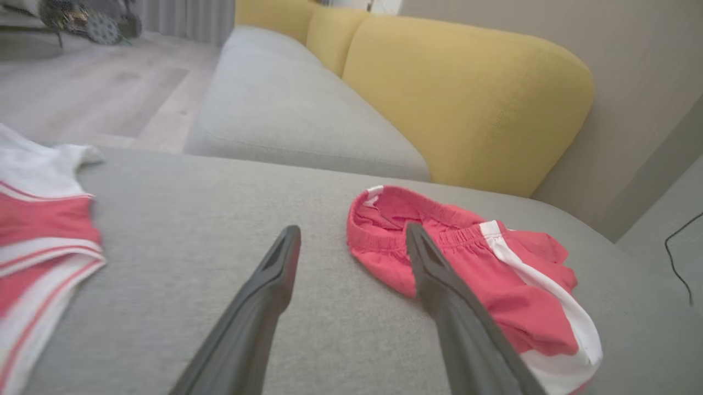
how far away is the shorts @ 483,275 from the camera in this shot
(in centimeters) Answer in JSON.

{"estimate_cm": 22.1}

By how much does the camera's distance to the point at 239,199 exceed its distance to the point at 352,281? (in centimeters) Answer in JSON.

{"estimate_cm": 5.1}

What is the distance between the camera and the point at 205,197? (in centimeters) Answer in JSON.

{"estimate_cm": 27.2}

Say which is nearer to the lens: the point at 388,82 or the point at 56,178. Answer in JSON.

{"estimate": "point at 56,178"}

